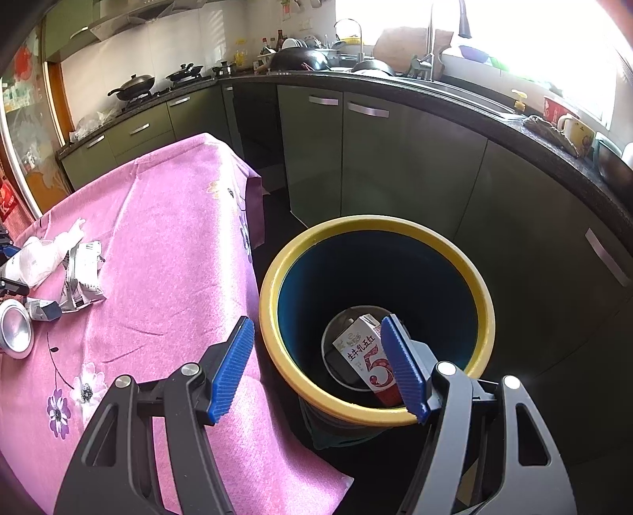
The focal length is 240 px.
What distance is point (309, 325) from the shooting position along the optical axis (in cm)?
31.2

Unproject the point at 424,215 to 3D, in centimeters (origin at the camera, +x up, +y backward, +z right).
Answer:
(10.8, -52.6, 25.9)

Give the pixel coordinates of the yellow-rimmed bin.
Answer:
(376, 317)

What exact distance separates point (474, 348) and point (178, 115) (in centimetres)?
182.3

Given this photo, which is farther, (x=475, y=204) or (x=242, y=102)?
(x=242, y=102)

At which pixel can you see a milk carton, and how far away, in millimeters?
[368, 357], 260 millimeters

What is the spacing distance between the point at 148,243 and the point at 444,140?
1.658 ft

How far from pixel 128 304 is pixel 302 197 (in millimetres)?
953

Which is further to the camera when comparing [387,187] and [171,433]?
[387,187]

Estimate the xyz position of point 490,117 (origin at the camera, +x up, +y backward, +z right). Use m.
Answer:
(0.240, -0.272, 0.293)

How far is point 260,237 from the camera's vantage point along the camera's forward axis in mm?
631

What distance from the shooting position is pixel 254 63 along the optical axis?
139.8 cm

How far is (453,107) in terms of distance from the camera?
320mm

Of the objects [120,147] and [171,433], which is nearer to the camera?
[171,433]

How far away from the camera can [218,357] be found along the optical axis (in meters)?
0.08

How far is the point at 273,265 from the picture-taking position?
240mm

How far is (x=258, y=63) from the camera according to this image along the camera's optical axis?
1292 millimetres

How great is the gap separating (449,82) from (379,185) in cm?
60.8

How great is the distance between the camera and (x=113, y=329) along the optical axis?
0.470 feet
